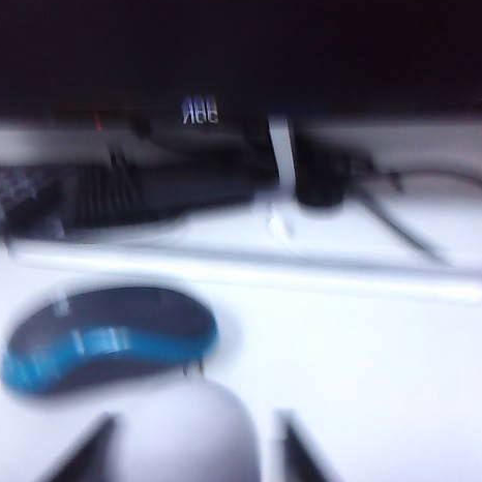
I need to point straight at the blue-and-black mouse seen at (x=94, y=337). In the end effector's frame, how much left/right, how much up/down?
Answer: left 2.2 in; down 2.3 in
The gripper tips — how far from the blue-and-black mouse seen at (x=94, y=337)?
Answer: 4.5 in
